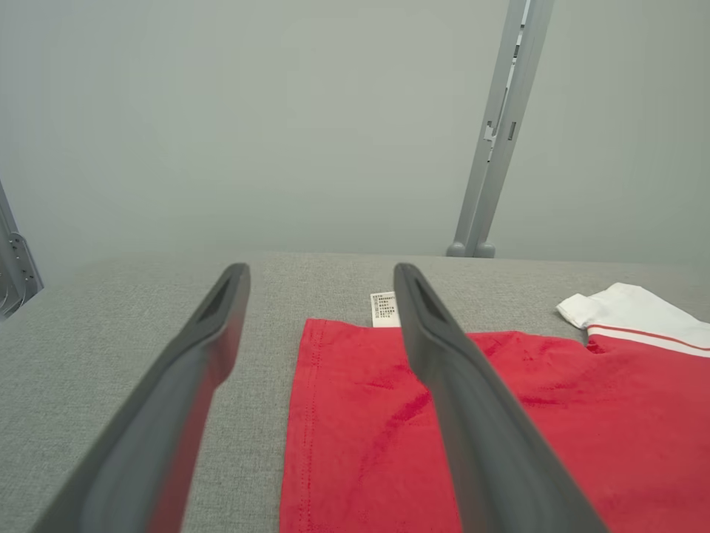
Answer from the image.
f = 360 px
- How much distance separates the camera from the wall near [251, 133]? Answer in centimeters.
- 65.4cm
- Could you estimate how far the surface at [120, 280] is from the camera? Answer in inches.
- 15.0in
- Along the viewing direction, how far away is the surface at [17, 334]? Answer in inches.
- 11.9in
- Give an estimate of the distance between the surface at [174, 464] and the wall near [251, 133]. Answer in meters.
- 0.680m
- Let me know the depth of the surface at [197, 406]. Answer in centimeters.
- 6.8cm
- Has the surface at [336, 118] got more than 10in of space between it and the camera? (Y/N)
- Y
